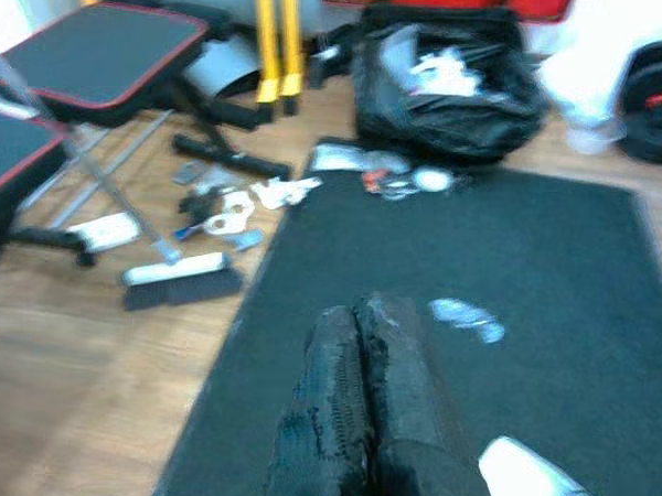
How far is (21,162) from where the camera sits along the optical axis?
0.568m

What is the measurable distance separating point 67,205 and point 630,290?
53.03 inches

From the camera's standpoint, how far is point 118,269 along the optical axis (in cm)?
100.7

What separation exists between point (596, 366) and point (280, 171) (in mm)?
837

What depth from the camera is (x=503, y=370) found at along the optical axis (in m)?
0.871

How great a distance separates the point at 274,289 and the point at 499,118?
2.277ft

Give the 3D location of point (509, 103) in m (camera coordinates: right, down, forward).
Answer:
(0.438, -0.357, 1.100)

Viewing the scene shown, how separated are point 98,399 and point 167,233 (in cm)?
40.5

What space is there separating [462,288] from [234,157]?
2.194 ft

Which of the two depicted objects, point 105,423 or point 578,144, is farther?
point 578,144

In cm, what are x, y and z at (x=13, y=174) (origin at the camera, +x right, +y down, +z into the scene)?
(-39.3, -9.1, 55.6)

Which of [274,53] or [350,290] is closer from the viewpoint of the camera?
[350,290]

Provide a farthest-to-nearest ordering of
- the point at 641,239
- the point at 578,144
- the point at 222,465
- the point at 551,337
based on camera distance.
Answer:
the point at 578,144 > the point at 641,239 > the point at 551,337 > the point at 222,465

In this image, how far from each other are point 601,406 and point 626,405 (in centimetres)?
4.7

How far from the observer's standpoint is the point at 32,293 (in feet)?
3.144

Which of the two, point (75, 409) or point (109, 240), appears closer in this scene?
point (75, 409)

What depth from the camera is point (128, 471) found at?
2.451ft

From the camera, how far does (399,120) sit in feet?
3.566

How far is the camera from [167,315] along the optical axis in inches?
36.89

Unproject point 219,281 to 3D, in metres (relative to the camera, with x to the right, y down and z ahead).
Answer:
(-0.235, 0.070, 0.947)

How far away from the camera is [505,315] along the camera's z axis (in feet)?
3.123

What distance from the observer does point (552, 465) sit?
760mm

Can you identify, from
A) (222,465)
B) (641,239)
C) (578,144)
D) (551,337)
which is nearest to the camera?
(222,465)
